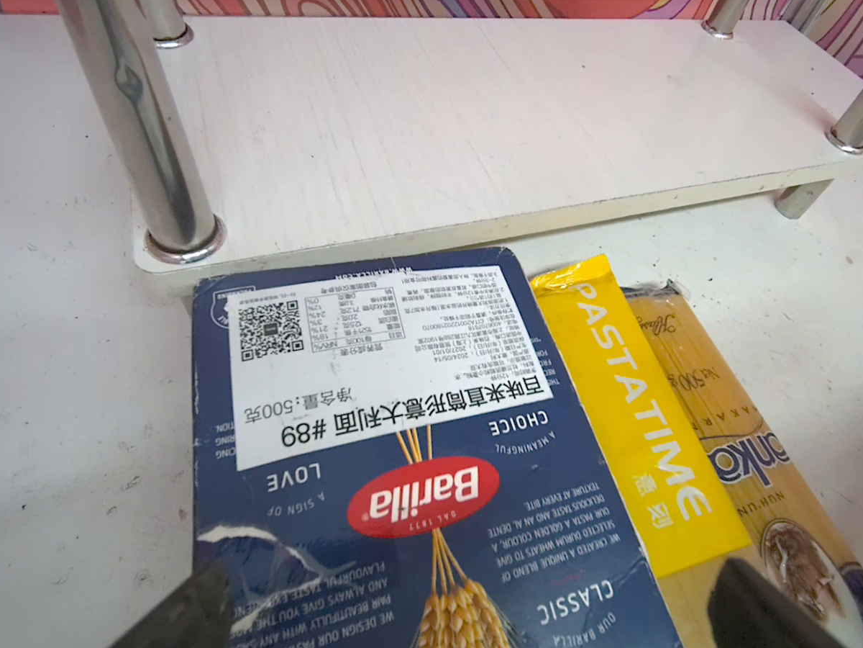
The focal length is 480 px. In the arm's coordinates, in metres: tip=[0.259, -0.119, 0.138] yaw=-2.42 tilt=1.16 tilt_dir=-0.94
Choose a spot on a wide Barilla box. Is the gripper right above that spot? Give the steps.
Wide Barilla box: pixel (409, 529)
Where the gripper would land: (428, 637)
Offset right in the picture: about -0.007 m
Offset up in the picture: about 0.026 m
Picture right, in the arm's axes = (cos(yaw), sin(yaw)) = (cos(-2.42), sin(-2.42)) = (-0.751, -0.661)
Picture up, in the arm's axes = (-sin(yaw), cos(yaw)) = (0.661, -0.751)
Move = offset right * picture right + offset up * picture up = -0.007 * (-0.751, -0.661) + 0.026 * (0.661, -0.751) = (0.022, -0.015) m
Goal = tip + move = (0.259, -0.119) + (0.022, -0.015) = (0.281, -0.134) m
Distance to move = sqrt(0.022^2 + (-0.015)^2) = 0.027 m
Lined up (within 0.02 m)? 0.027 >= 0.02, so no
